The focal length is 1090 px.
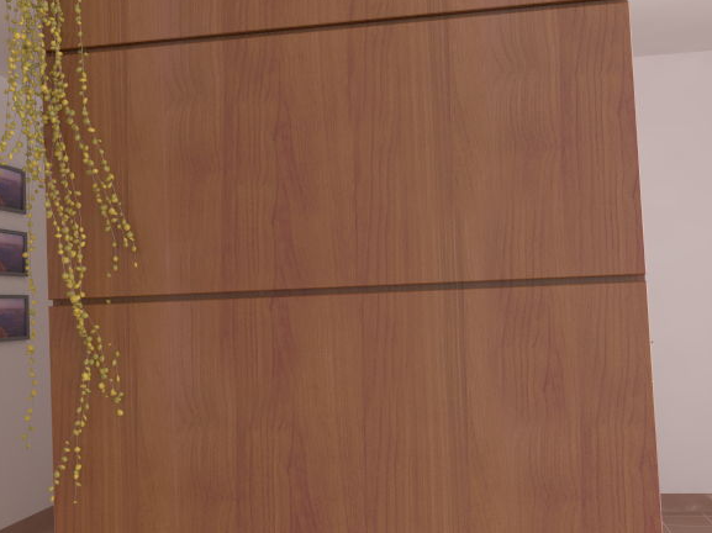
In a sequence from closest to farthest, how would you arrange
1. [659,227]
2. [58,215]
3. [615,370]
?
[615,370] → [58,215] → [659,227]

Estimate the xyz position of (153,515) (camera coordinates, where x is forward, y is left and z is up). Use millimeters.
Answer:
(1662, 309, -381)

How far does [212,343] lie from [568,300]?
0.53 metres

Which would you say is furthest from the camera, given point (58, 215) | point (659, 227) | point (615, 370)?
point (659, 227)

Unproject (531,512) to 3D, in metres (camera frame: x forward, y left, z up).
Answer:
(1.59, -0.25, -0.35)

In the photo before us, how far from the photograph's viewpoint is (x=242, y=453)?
1649 mm

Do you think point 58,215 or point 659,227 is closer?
point 58,215

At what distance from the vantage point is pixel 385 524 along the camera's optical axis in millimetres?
1619

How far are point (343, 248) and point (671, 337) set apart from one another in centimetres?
487

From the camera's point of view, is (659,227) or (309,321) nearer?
(309,321)

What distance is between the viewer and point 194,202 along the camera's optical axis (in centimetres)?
167

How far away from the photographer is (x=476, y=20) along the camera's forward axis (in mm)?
1626

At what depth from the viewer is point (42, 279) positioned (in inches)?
244

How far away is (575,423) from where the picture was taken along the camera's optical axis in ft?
5.22

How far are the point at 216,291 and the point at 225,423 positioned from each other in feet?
0.66

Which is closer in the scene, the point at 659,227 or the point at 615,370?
the point at 615,370

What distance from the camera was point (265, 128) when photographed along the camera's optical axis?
1660mm

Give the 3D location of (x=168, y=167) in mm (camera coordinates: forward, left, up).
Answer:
(1677, 291, 154)

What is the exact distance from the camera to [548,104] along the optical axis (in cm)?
161

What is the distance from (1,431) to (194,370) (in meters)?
4.30

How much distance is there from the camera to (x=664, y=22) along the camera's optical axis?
549 cm

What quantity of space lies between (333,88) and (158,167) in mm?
297

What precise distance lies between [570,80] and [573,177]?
0.46 feet
